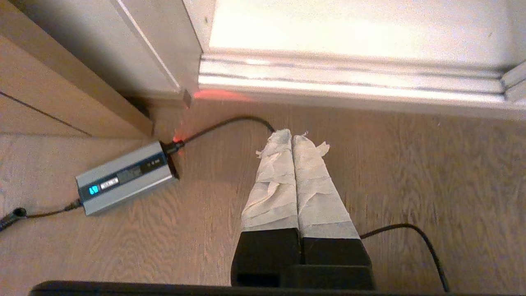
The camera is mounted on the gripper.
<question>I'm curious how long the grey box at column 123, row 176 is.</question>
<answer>22.7 cm</answer>
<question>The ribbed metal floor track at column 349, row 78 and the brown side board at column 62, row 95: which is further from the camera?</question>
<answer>The ribbed metal floor track</answer>
